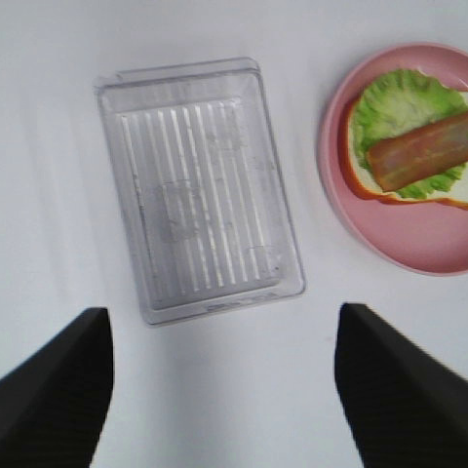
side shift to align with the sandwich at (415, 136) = right: 7.0 inches
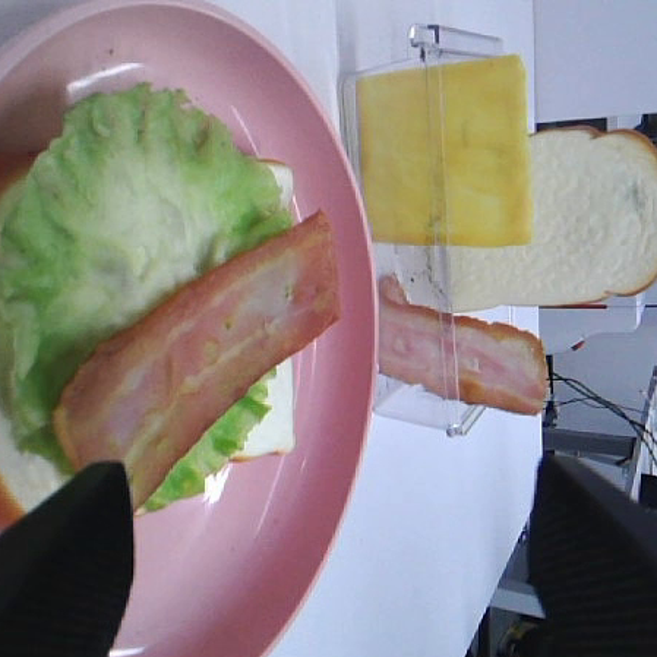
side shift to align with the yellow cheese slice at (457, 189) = right: 2.4 inches
